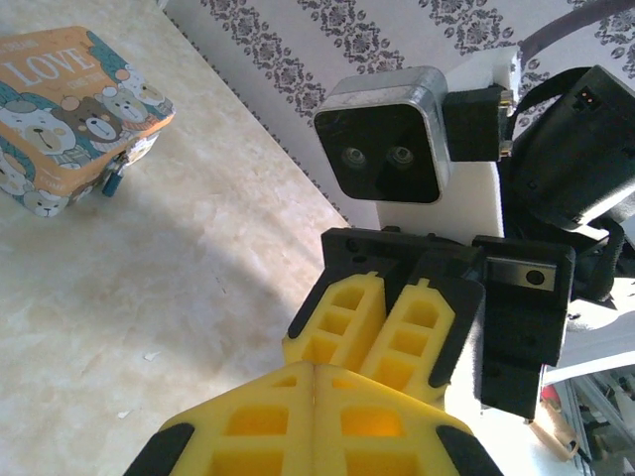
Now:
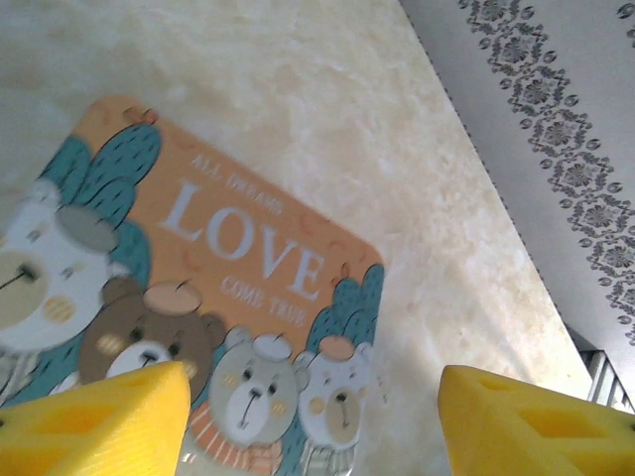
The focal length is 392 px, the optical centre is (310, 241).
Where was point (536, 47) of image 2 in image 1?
[299, 71]
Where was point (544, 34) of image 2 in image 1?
[300, 62]
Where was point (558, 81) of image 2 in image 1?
[318, 91]
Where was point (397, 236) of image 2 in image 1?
[219, 196]
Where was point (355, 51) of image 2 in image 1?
[167, 85]
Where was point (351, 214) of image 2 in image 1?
[179, 182]
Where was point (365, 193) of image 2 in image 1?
[188, 170]
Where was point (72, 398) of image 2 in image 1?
on the gripper
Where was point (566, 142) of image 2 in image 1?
hidden
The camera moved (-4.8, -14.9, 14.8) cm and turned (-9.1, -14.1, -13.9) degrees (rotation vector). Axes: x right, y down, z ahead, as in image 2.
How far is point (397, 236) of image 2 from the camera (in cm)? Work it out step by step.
Match in image 1: (219, 196)
Lens distortion: small
Corrected for the turn = (219, 196) rotated by (9.1, 14.1, 13.9) degrees = (336, 124)
Parallax in y = 124 − 236 = -112 px
Pixels from centre = 124 − 241 = -117 px
Depth = (focal length × move down − pixels from centre × move ahead) ÷ parallax = (392 × (-14.9) − (-117) × 14.8) ÷ (-112) = (-5840.8 − (-1731.6)) ÷ (-112) = -4109.2 ÷ (-112) = 36.7 cm
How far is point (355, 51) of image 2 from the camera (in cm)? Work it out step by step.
Match in image 1: (167, 85)
Lens distortion: small
Corrected for the turn = (167, 85) rotated by (9.1, 14.1, 13.9) degrees = (311, -3)
Parallax in y = -3 − 51 = -54 px
Pixels from centre = -3 − 241 = -244 px
Depth = (focal length × move down − pixels from centre × move ahead) ÷ parallax = (392 × (-14.9) − (-244) × 14.8) ÷ (-54) = (-5840.8 − (-3611.2)) ÷ (-54) = -2229.6 ÷ (-54) = 41.3 cm
